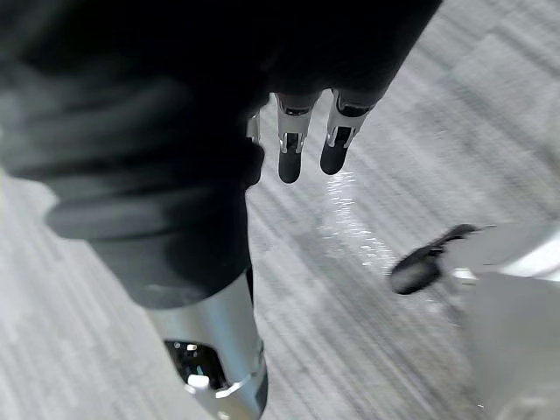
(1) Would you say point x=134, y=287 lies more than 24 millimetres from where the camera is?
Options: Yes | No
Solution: Yes
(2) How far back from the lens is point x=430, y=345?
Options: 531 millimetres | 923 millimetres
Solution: 531 millimetres
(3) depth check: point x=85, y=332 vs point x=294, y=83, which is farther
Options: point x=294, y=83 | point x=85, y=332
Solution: point x=85, y=332
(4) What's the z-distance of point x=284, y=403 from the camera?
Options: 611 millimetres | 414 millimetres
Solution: 611 millimetres
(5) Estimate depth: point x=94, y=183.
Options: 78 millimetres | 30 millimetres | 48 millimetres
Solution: 48 millimetres
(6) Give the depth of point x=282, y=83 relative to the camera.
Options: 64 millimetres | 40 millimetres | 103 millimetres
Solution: 64 millimetres
